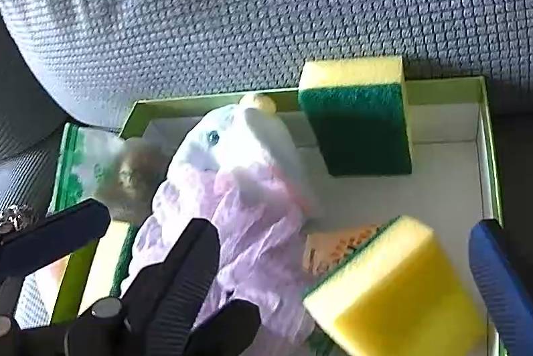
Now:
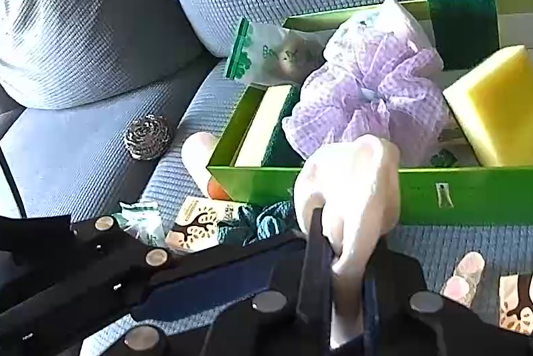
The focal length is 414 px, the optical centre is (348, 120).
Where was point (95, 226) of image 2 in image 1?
moved
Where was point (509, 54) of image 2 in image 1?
[399, 254]
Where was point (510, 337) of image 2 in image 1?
on the gripper
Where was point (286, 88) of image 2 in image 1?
[123, 230]
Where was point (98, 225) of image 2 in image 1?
moved
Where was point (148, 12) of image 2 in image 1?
[3, 77]
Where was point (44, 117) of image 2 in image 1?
out of view
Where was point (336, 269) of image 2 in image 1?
out of view
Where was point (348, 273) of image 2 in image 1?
out of view
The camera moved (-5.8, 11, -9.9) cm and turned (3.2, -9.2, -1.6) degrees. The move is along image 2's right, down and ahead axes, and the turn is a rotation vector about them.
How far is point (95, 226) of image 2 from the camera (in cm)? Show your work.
In image 1: it moved, so can't triangulate
Estimated depth ≈ 11.9 cm
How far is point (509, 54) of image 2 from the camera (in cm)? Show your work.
In image 1: (399, 254)
Lens distortion: too large to triangulate
Estimated depth ≈ 25.9 cm
